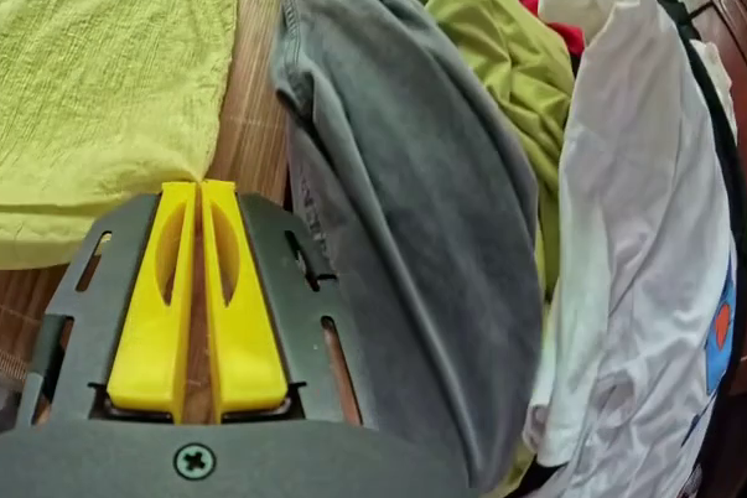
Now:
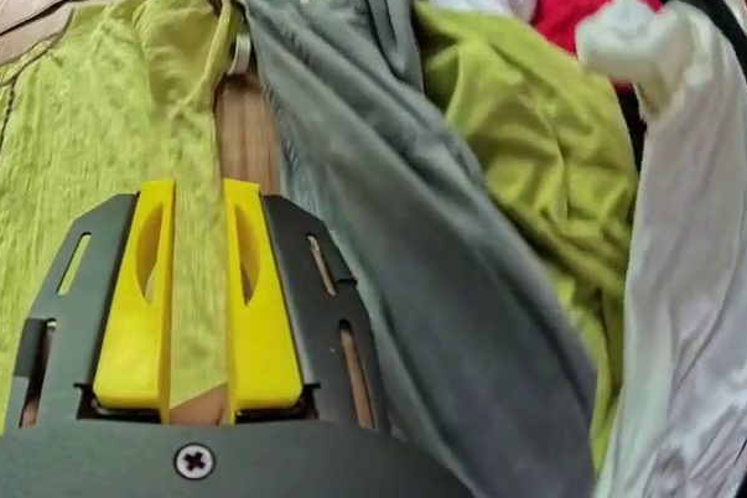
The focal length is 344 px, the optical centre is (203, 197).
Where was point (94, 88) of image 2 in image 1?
out of view
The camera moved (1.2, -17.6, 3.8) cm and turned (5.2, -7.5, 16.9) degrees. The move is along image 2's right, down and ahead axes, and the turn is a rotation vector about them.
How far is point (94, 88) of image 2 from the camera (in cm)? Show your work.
Match in image 1: out of view, so can't triangulate
Depth: about 43.3 cm
